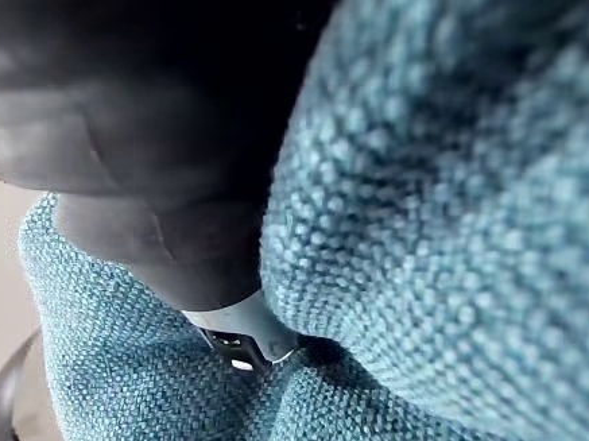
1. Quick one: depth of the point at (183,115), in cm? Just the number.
5.6
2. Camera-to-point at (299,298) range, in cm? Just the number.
7.4
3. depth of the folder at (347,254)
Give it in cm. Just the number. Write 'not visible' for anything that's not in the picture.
not visible
